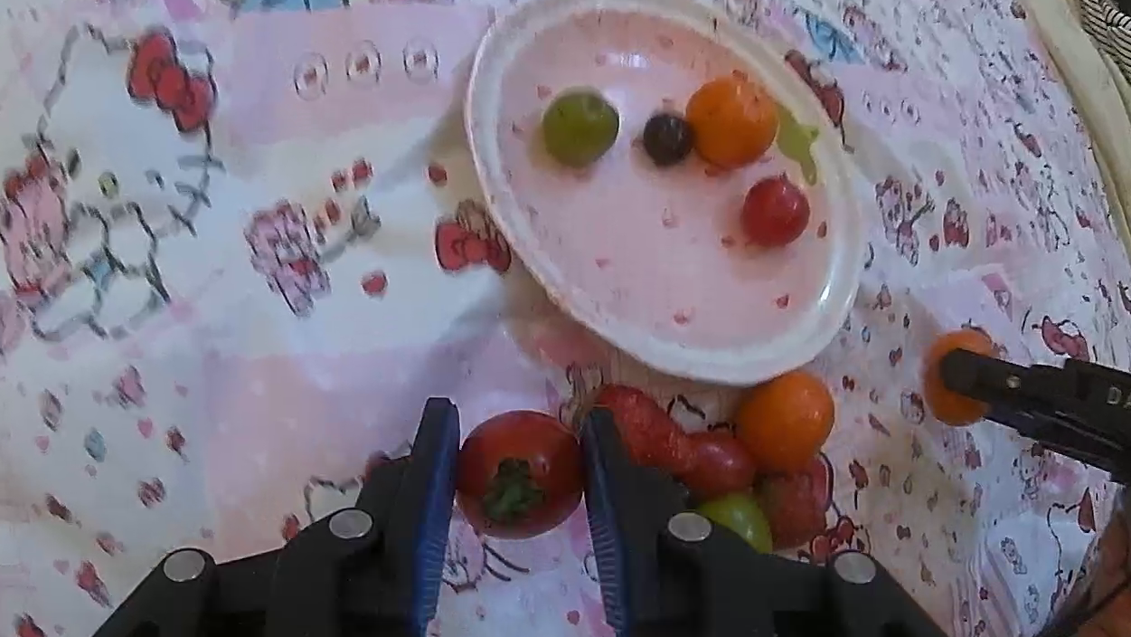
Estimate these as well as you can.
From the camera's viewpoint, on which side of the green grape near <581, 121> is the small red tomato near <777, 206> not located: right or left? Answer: left
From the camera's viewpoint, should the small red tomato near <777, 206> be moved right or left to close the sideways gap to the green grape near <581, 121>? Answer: left
